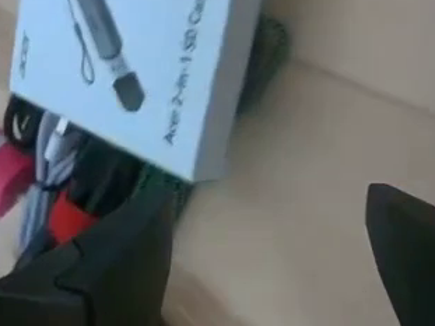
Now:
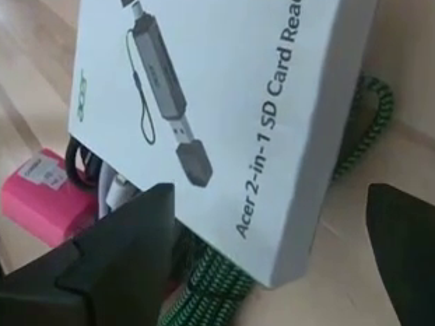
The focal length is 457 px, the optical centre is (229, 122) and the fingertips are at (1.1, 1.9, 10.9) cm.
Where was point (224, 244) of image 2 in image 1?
[155, 154]
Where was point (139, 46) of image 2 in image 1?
[80, 1]
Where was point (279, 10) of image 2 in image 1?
out of view
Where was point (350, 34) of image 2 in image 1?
out of view
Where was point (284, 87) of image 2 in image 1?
[202, 15]
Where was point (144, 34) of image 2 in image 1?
out of view
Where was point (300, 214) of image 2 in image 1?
[216, 119]
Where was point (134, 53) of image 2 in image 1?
[76, 7]
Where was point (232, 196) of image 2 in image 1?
[161, 113]
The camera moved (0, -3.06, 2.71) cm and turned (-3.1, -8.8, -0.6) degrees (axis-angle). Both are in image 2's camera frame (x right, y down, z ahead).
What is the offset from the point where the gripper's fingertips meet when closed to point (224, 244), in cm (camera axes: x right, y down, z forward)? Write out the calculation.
Same point in image 1: (155, 154)
Lens distortion: small
Corrected for the turn = (155, 154) rotated by (3.1, 8.8, 0.6) degrees = (226, 129)
Parallax in y = 129 − 244 = -115 px
Pixels from centre = 129 − 122 = 7 px
Depth = (focal length × move down − pixels from centre × move ahead) / parallax = (457 × (-3.06) − 7 × 2.71) / (-115) = (-1398.42 − 18.97) / (-115) = -1417.39 / (-115) = 12.3 cm
Right of the camera = (x − centre x) × depth / focal length = (224 − 229) × 12.3 / 457 = -0.1 cm
Down from the camera = (y − centre y) × depth / focal length = (244 − 122) × 12.3 / 457 = 3.3 cm
Offset = (right, down, depth) − fingertips = (-0.1, 3.3, 12.3) − (1.1, 1.9, 10.9) = (-1.2, 1.4, 1.4) cm
Would closing now pinch that exact spot? no
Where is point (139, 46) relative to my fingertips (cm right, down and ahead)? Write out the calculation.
Same point in image 1: (80, 1)
Lens distortion: small
Corrected for the turn = (80, 1) rotated by (3.1, 8.8, 0.6) degrees = (154, -22)
Parallax in y = -22 − 46 = -68 px
Pixels from centre = -22 − 122 = -144 px
Depth = (focal length × move down − pixels from centre × move ahead) / parallax = (457 × (-3.06) − (-144) × 2.71) / (-68) = (-1398.42 − (-390.24)) / (-68) = -1008.18 / (-68) = 14.8 cm
Right of the camera = (x − centre x) × depth / focal length = (139 − 229) × 14.8 / 457 = -2.9 cm
Down from the camera = (y − centre y) × depth / focal length = (46 − 122) × 14.8 / 457 = -2.5 cm
Offset = (right, down, depth) − fingertips = (-2.9, -2.5, 14.8) − (1.1, 1.9, 10.9) = (-4.0, -4.4, 3.9) cm
Would closing now pinch that exact spot? no
